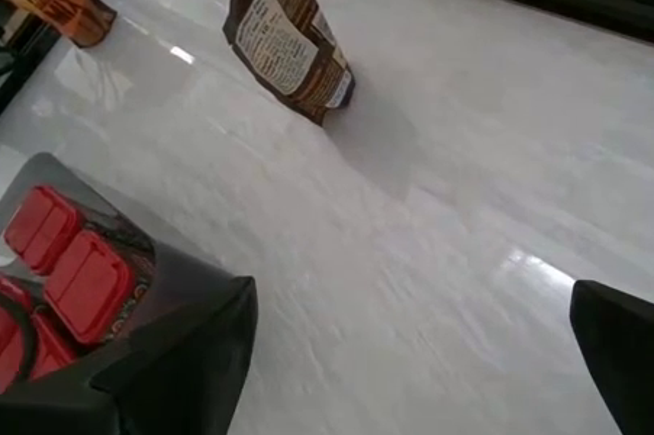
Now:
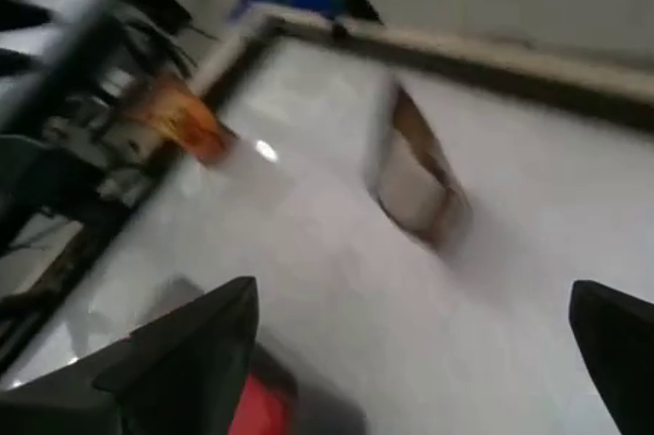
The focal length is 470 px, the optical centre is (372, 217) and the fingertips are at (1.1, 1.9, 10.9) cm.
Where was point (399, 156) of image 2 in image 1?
[263, 10]
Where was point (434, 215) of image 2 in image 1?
[320, 92]
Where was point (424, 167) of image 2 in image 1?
[301, 32]
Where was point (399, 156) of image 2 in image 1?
[263, 10]
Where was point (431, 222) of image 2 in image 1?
[317, 99]
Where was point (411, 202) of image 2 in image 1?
[290, 72]
